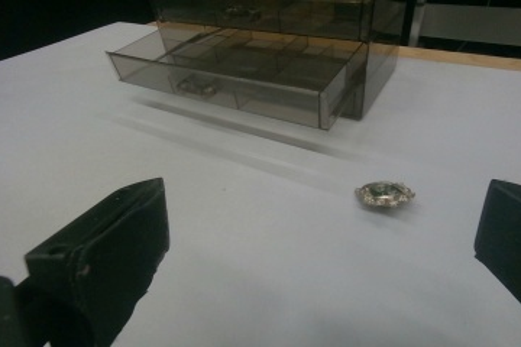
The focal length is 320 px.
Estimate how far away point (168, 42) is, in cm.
34.0
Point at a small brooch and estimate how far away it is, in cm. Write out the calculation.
Position in the image: (384, 194)
Opposite edges: (356, 194), (414, 194)
Size in the image = 414 − 356 = 58 px
Real size ≈ 3.7 cm
Depth = focal length × real size ÷ size in the image = 320 × 3.7 ÷ 58 = 20.4 cm
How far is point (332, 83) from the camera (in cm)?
22.0
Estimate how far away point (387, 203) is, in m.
0.195
